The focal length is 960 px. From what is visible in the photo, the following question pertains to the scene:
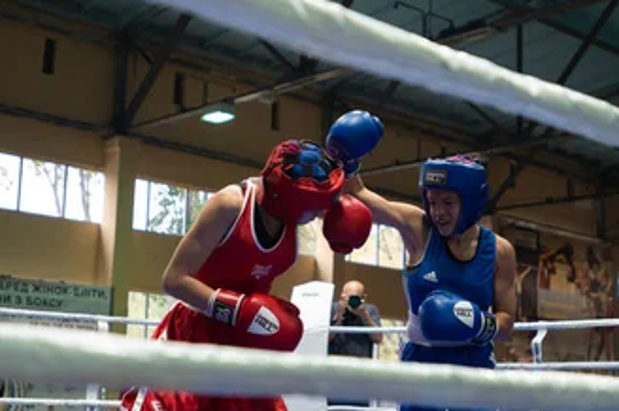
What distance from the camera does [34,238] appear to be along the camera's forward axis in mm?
9583

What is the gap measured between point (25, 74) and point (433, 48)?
30.0 feet

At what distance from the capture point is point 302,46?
2.77ft

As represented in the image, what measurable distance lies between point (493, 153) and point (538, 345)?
7842mm

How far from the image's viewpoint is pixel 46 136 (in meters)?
9.65

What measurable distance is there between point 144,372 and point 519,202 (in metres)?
13.6

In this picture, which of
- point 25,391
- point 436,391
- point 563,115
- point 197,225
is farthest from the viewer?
point 25,391

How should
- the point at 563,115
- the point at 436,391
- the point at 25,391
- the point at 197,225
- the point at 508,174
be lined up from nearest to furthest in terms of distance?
the point at 436,391, the point at 563,115, the point at 197,225, the point at 25,391, the point at 508,174

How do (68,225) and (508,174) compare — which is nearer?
(68,225)

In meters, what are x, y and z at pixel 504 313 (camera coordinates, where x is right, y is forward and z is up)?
(0.47, 2.29, -0.26)

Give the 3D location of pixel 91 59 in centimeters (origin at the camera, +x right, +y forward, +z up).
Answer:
(-224, 1004, 150)

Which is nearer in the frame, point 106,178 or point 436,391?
point 436,391

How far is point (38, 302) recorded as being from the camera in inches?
363

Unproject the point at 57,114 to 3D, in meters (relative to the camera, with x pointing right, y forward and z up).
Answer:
(-2.51, 9.73, 0.91)

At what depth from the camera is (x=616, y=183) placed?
50.0 ft

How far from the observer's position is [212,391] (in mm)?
717

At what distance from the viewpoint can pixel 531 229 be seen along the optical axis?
13850 millimetres

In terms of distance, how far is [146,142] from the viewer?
33.7ft

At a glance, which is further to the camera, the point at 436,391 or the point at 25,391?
the point at 25,391

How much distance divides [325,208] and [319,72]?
7.59m

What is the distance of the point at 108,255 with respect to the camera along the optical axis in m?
9.94

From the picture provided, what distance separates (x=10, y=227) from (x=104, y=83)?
70.9 inches

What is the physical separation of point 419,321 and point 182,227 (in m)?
8.95
